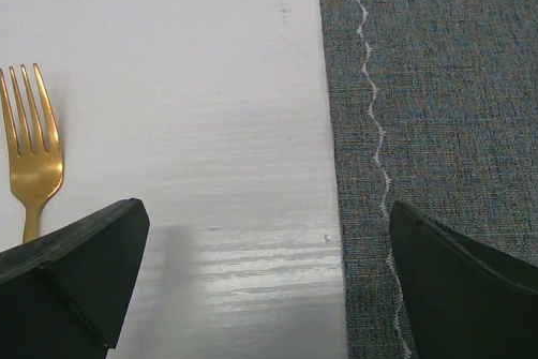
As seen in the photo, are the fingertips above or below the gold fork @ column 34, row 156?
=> Below.
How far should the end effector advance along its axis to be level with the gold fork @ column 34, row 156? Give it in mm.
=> Around 37 mm.
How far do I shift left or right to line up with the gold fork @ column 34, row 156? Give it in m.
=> Left by 0.106 m.
